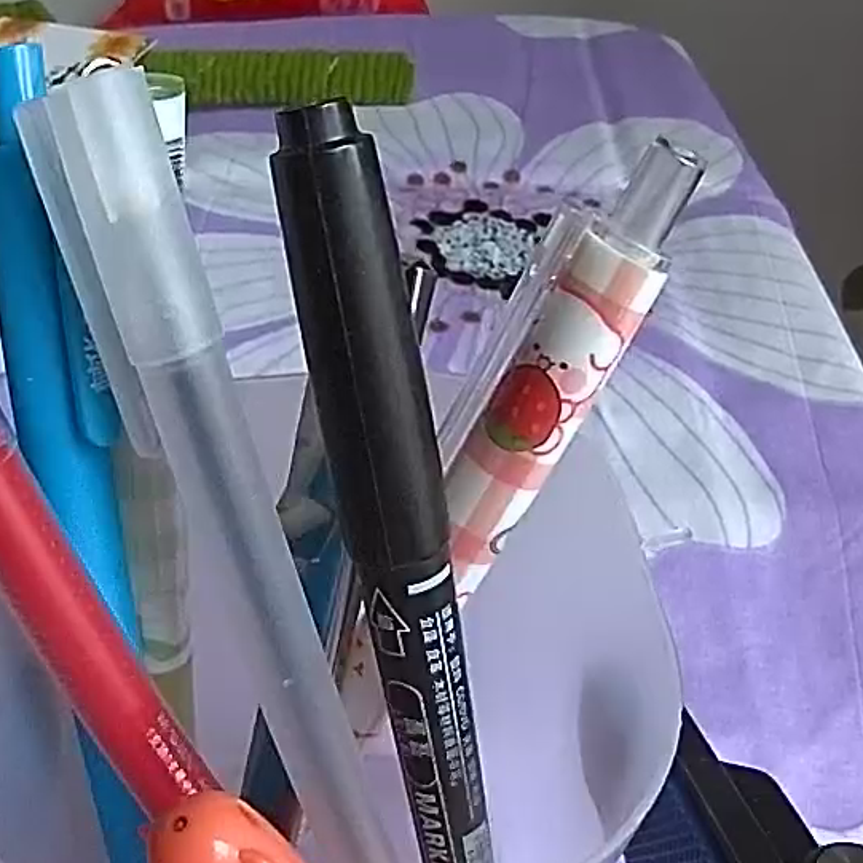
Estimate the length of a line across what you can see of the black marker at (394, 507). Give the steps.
True size ≈ 1.0 cm
Opposite edges: (340, 518), (443, 498)
Size in pixels = √((443 − 340)² + (518 − 498)²) = 105 px
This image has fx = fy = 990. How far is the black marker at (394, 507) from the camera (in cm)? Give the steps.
Distance from the camera = focal length × true size / size in pixels = 990 × 1.0 / 105 = 9.4 cm
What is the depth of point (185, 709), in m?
0.106
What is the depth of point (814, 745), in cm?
16.8
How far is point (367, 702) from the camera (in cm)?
10.7
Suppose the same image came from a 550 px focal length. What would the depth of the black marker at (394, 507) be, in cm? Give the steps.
Distance from the camera = focal length × true size / size in pixels = 550 × 1.0 / 105 = 5.2 cm
